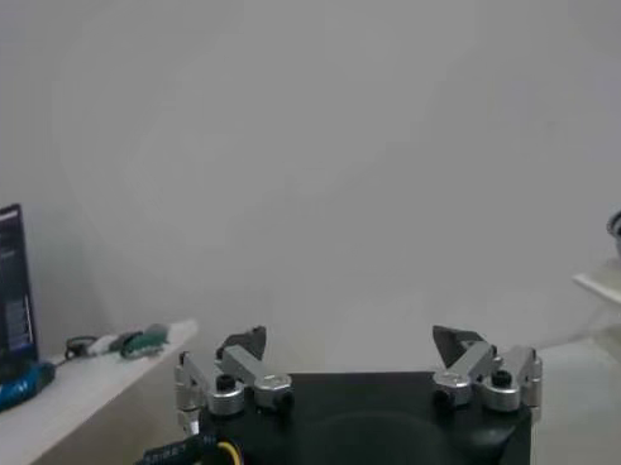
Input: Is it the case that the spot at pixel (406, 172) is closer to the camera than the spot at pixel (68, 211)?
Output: yes
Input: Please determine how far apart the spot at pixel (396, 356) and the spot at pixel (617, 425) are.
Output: Estimated: 12.0 in.
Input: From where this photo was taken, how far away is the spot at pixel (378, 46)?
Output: The spot at pixel (378, 46) sits about 23.6 in away.
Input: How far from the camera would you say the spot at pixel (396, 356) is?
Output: 25.9 in or so.
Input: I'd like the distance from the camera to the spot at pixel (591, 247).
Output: Looks like 23.2 in.
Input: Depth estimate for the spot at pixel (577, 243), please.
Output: Roughly 23.3 in.
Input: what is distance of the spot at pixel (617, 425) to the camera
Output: It's about 16.4 in away.
